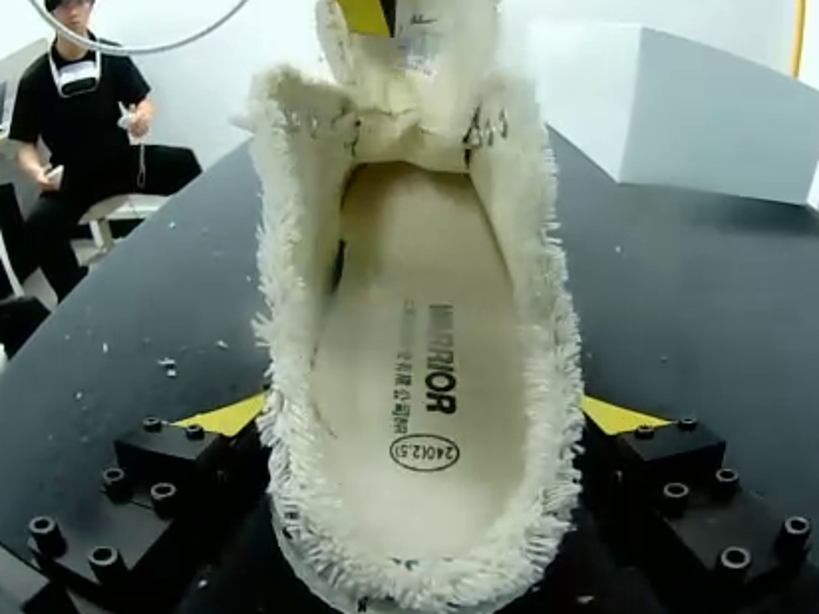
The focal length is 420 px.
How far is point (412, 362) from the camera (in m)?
0.12
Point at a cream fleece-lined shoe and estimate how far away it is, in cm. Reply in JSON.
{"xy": [424, 420], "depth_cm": 10.4}
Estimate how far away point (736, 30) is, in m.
1.14
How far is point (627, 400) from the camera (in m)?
0.14
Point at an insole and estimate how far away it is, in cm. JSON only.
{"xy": [418, 364], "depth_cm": 12.0}
